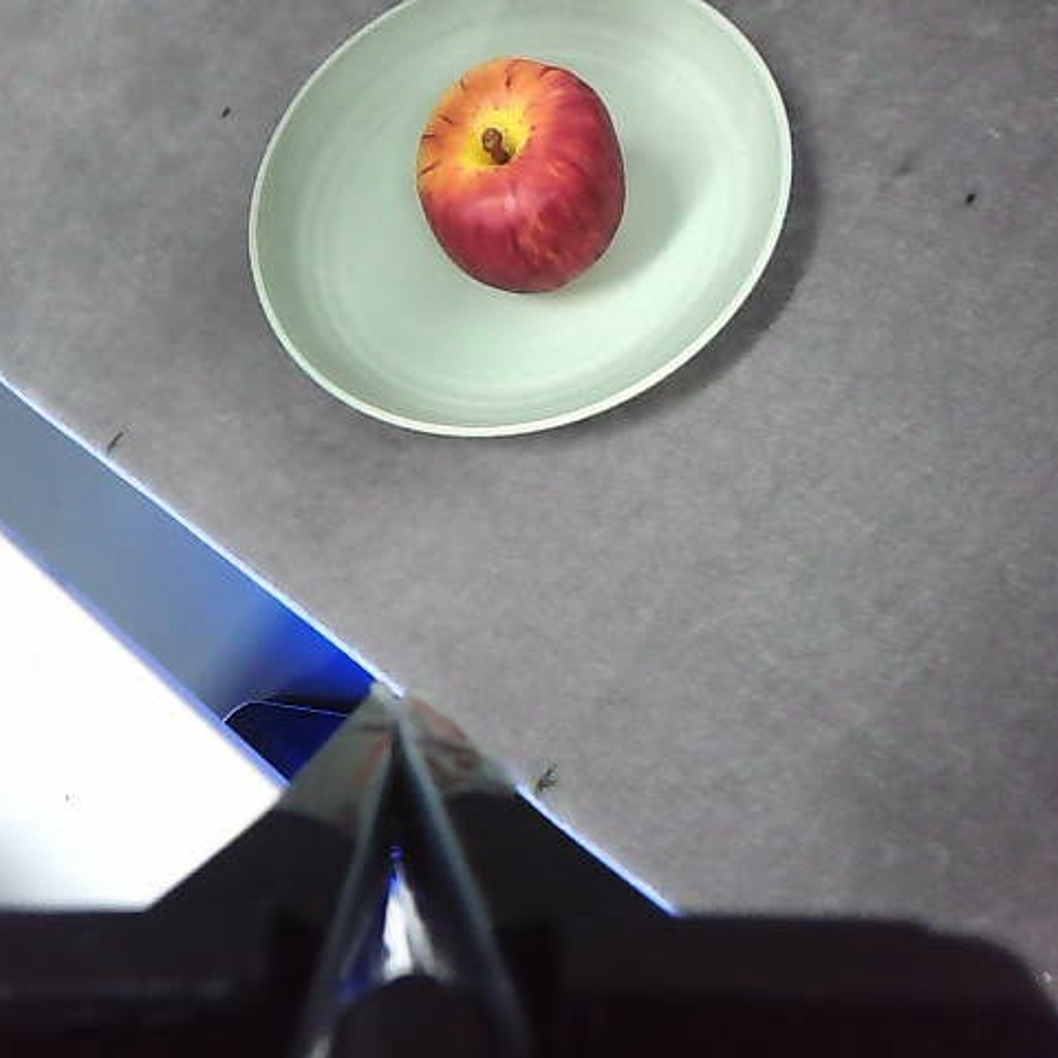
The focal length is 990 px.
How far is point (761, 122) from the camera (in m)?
0.353
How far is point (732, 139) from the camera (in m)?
0.363
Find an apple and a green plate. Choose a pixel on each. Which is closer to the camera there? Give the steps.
Apple: pixel (523, 173), depth ≈ 32.3 cm
Green plate: pixel (384, 285), depth ≈ 39.8 cm
Comparison: 32.3 < 39.8
Closer to the camera: apple
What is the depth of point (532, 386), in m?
0.365
